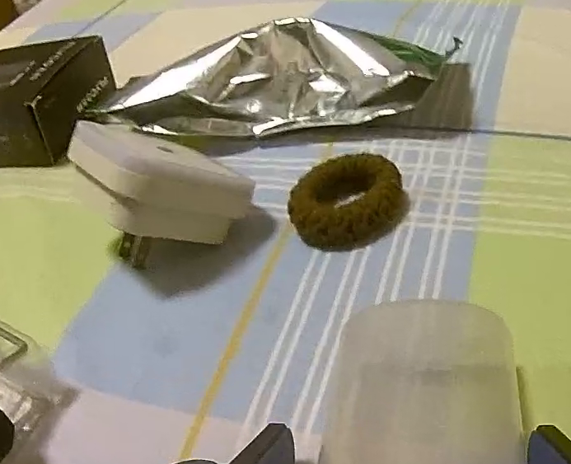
- Guess how far the point at (486, 90) is from the lens. A rough figure will do.
- 31cm
- Taking 74cm as the threshold, is the point at (143, 123) beyond it from the camera? (yes/no)
- no
- What's the extra depth of the point at (456, 23) beyond the point at (269, 413)? A rough figure will do.
- 20cm
- Which one's nearer, the point at (535, 326) or the point at (32, 330)?
- the point at (535, 326)
- How far from the camera would you say the point at (244, 318) is? A rough figure will do.
- 22cm
- Tell me how far it is between the point at (535, 326) and the point at (486, 90). A rough figure will do.
- 16cm
